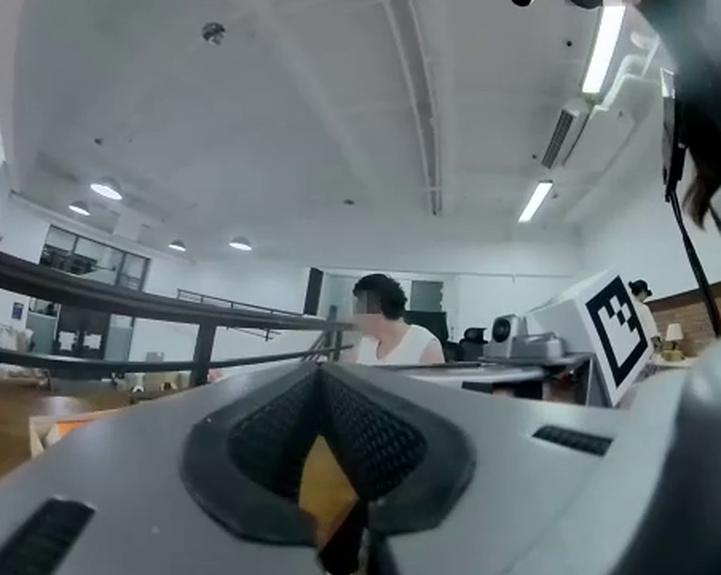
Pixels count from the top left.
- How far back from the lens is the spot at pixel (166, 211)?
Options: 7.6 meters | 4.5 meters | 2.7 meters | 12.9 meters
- 4.5 meters
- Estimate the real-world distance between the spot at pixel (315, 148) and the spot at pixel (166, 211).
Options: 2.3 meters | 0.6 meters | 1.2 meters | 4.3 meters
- 4.3 meters
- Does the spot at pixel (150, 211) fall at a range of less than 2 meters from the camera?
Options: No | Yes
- No
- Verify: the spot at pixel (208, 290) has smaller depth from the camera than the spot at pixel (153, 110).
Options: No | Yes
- No
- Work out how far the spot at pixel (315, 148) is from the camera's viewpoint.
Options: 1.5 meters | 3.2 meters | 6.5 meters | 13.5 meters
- 3.2 meters
